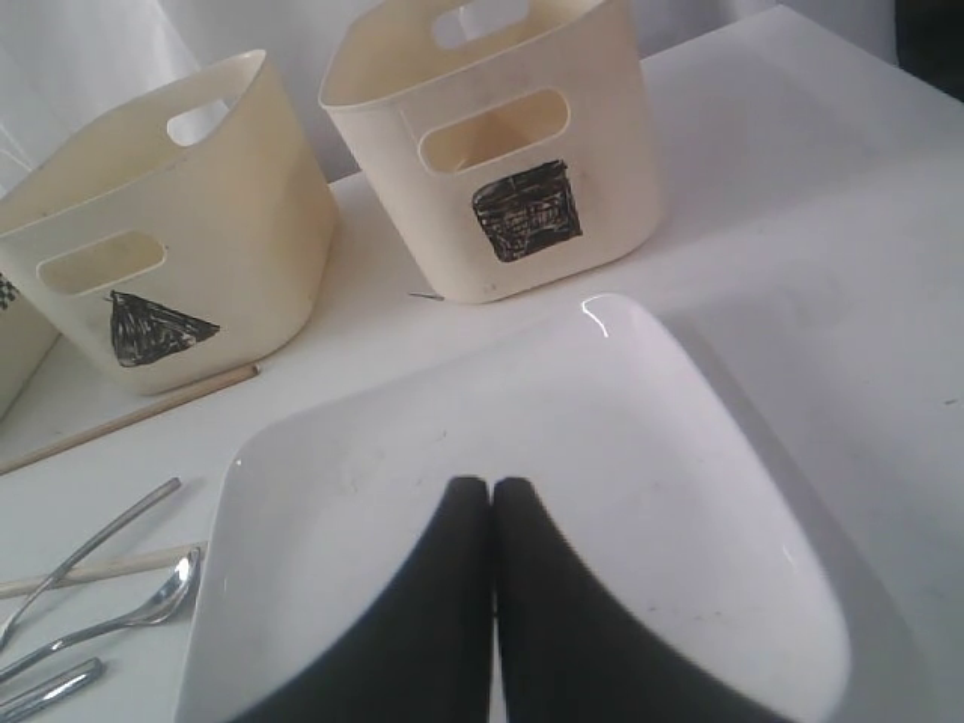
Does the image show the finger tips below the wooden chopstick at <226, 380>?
yes
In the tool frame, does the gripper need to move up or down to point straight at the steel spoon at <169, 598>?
down
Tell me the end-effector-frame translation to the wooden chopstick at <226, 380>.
left 17.3cm; down 13.8cm; forward 37.2cm
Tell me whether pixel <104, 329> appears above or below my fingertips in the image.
above
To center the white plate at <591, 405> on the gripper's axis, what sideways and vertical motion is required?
right 5.6cm; down 8.8cm
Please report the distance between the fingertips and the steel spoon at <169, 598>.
30.9cm
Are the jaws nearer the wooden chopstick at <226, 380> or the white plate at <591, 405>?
the white plate
